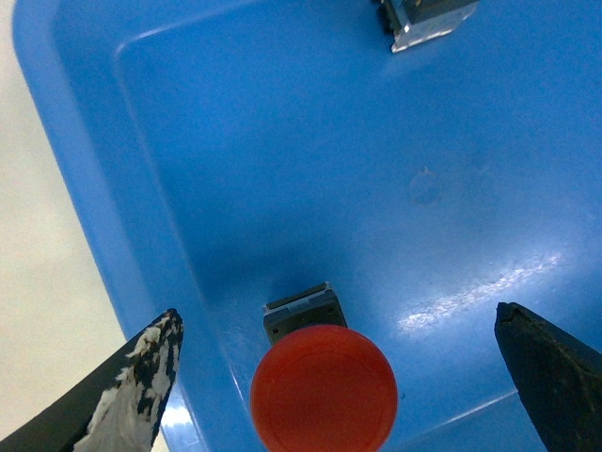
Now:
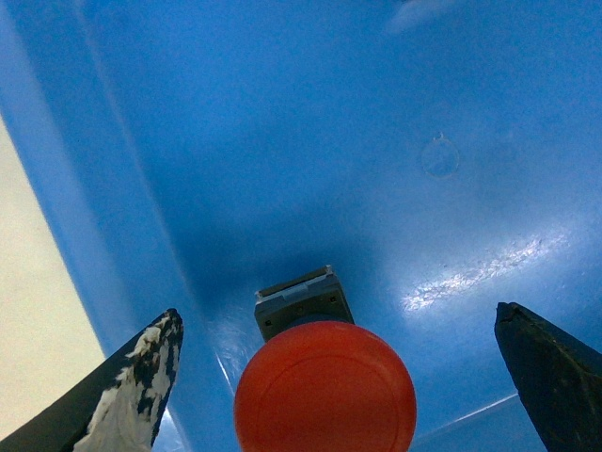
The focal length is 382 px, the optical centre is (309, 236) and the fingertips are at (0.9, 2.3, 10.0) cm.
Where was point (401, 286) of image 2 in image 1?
[391, 301]
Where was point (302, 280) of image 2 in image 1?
[304, 294]
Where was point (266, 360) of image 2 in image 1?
[275, 356]
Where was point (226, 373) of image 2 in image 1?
[235, 379]
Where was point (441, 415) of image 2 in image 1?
[430, 419]
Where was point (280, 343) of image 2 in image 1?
[287, 342]
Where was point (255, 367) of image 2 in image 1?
[266, 363]
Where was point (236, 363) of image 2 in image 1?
[245, 370]
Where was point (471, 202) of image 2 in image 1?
[453, 227]
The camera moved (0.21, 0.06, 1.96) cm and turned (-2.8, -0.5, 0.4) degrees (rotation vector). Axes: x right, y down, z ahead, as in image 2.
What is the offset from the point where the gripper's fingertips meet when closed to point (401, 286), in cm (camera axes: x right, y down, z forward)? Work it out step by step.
In image 1: (391, 301)
Lens distortion: small
Without the rotation = (391, 301) rotated by (2.8, 0.5, -0.4) degrees = (394, 281)
Shift in x = 394 - 401 = -7 px, too small to triangulate
Depth by eye ≈ 15.4 cm
Right of the camera = (x - centre x) × depth / focal length = (401 - 309) × 15.4 / 382 = 3.7 cm
Down from the camera = (y - centre y) × depth / focal length = (286 - 236) × 15.4 / 382 = 2.0 cm
From the fingertips = (right, down, depth) - fingertips = (3.7, 2.0, 15.4) - (0.9, 2.3, 10.0) = (2.8, -0.3, 5.4) cm
If I closed now, would that point be between the fingertips? no
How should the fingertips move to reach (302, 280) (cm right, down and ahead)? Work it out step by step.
In image 1: (304, 294)
Lens distortion: small
Without the rotation = (304, 294) rotated by (2.8, 0.5, -0.4) degrees = (308, 275)
Shift in x = 308 - 302 = 6 px, too small to triangulate
Depth by eye ≈ 13.8 cm
Right of the camera = (x - centre x) × depth / focal length = (302 - 309) × 13.8 / 382 = -0.3 cm
Down from the camera = (y - centre y) × depth / focal length = (280 - 236) × 13.8 / 382 = 1.6 cm
From the fingertips = (right, down, depth) - fingertips = (-0.3, 1.6, 13.8) - (0.9, 2.3, 10.0) = (-1.2, -0.7, 3.8) cm
If I closed now, would that point be between the fingertips? no
